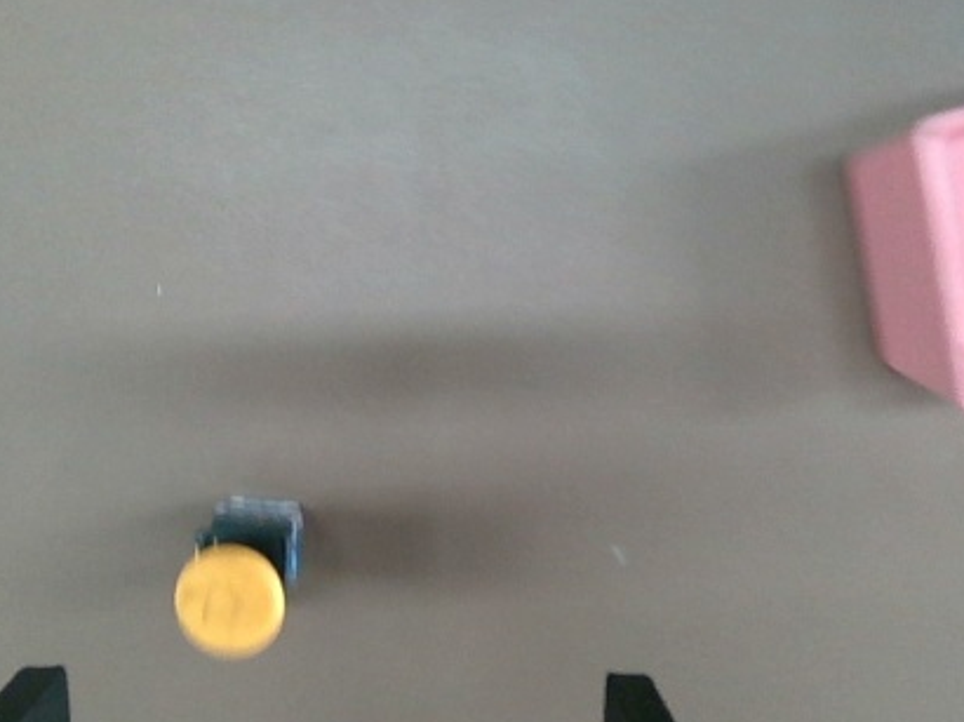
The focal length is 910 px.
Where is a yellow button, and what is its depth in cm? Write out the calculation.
Pixel: (229, 596)
Endpoints: (229, 544), (229, 657)
Size in pixels = 657 - 544 = 113 px
Real size: about 4.0 cm
Depth = focal length * real size / size in pixels = 910 * 4.0 / 113 = 32.2 cm
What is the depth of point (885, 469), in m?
0.395
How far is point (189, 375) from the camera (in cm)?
38.8
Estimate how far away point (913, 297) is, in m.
0.344
